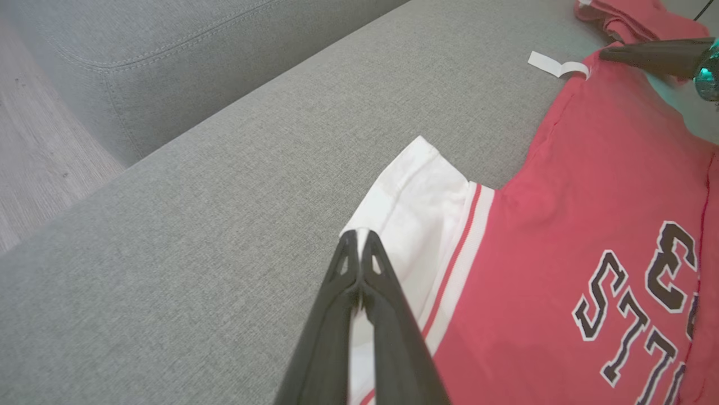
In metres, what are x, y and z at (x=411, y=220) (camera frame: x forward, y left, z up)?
(0.170, -0.032, -0.004)

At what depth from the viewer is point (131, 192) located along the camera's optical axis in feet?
0.616

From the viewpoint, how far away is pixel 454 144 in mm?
214

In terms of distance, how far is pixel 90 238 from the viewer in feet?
0.558

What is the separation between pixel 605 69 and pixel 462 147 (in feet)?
0.682

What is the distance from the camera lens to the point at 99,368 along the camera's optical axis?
0.137 meters

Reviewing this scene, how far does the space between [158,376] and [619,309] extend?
0.934 ft

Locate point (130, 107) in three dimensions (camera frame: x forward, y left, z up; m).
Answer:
(0.292, 0.252, 0.117)

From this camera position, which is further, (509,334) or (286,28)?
(286,28)

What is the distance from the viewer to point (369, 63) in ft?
0.838

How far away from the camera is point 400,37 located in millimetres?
278

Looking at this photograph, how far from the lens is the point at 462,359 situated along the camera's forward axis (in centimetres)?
15.0

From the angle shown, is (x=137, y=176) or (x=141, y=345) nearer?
(x=141, y=345)

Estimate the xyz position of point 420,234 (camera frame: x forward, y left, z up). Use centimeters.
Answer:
(16.8, -3.8, -1.2)

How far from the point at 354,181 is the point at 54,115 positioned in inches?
33.58

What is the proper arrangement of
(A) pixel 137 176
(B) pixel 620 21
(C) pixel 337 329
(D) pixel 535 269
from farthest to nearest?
(B) pixel 620 21 > (A) pixel 137 176 > (D) pixel 535 269 > (C) pixel 337 329

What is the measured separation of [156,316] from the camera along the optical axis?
0.150 m

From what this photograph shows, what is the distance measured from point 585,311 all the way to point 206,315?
0.765 feet

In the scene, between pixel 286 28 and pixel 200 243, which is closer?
pixel 200 243

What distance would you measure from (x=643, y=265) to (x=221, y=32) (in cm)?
46.1

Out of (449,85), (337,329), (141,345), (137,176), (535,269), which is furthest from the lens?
(449,85)

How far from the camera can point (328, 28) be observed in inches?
15.66

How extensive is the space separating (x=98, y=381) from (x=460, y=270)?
0.208 metres
